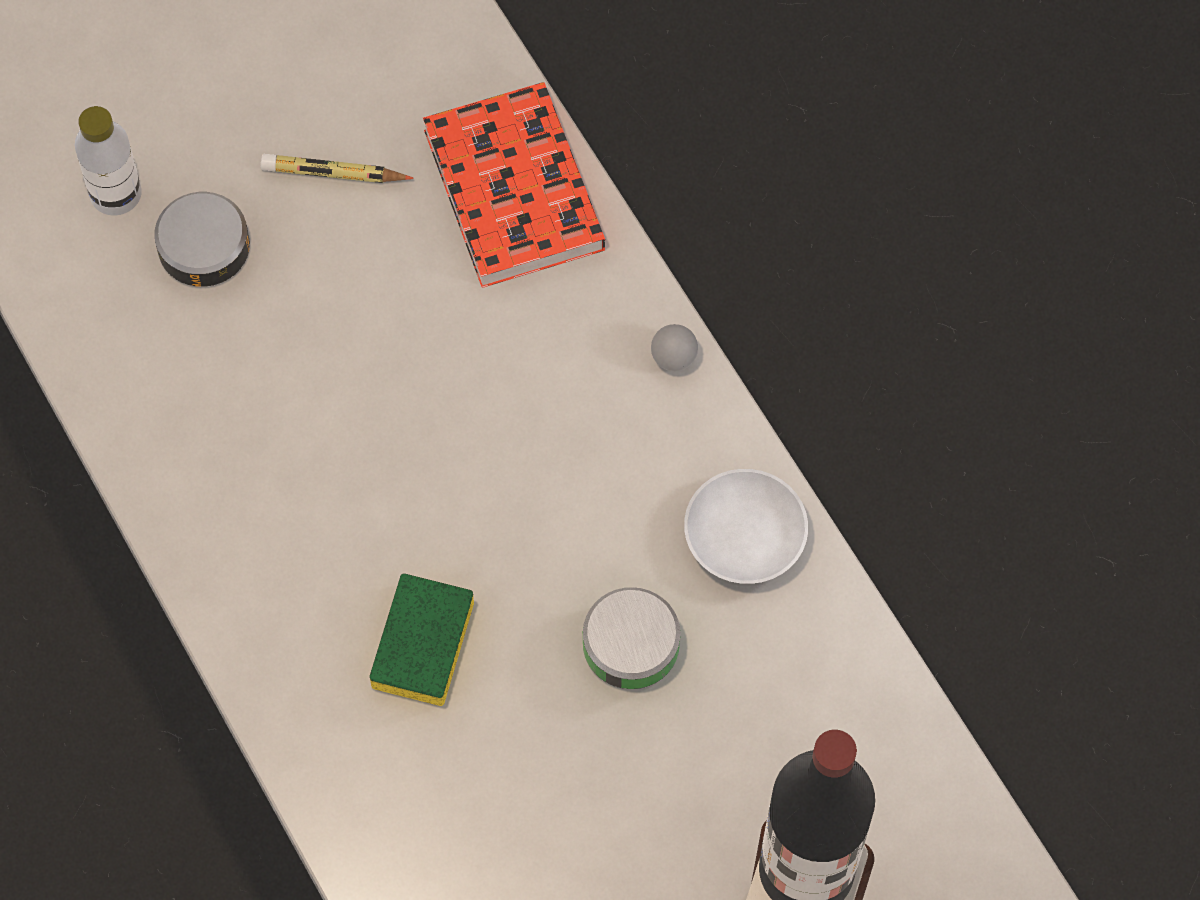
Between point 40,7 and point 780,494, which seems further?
point 40,7

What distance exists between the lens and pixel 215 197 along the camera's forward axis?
289.9 centimetres

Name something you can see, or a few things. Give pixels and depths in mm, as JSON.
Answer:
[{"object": "book", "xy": [513, 184], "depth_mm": 2919}, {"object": "can", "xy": [631, 638], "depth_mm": 2729}]

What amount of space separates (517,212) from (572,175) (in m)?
0.064

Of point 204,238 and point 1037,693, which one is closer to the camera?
point 204,238

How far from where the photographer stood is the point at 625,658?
2722mm

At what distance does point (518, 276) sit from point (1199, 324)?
3.443 ft

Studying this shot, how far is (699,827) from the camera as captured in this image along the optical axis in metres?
2.698

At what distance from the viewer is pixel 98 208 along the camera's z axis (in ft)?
9.602

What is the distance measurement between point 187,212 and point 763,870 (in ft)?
2.841

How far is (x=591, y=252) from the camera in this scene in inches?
114.84

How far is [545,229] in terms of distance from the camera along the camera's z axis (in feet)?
9.515

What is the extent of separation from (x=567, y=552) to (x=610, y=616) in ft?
0.295

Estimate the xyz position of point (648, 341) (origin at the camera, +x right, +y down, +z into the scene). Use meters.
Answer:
(0.044, -0.099, 2.882)

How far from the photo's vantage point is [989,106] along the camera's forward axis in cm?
373.7

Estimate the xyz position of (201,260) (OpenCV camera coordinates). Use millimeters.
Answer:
(-364, -173, 2873)

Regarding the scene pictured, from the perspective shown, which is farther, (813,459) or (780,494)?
(813,459)

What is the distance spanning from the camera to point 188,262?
9.423 ft
